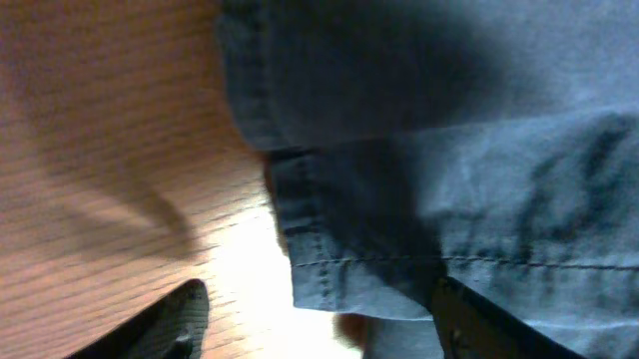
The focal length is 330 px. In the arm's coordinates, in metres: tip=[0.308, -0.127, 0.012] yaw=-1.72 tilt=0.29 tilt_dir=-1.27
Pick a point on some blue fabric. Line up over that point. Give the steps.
Blue fabric: at (437, 113)
Spot straight below the gripper: (306, 263)
Offset right in the image ~ 0.040 m
Offset up in the image ~ 0.050 m
Image right, in the arm's axes = (cos(yaw), sin(yaw)) = (cos(-1.72), sin(-1.72)) = (-0.149, -0.989)
Image up, in the arm's axes = (-sin(yaw), cos(yaw)) = (0.989, -0.149)
Move = offset right * image right + offset up * image up = 0.040 * (-0.149, -0.989) + 0.050 * (0.989, -0.149) = (0.043, -0.047) m
Target = tip + move = (0.308, -0.127) + (0.043, -0.047) = (0.351, -0.174) m
Distance to move = sqrt(0.043**2 + (-0.047)**2) = 0.064 m
Already lined up (within 0.02 m)? 0.064 >= 0.02, so no
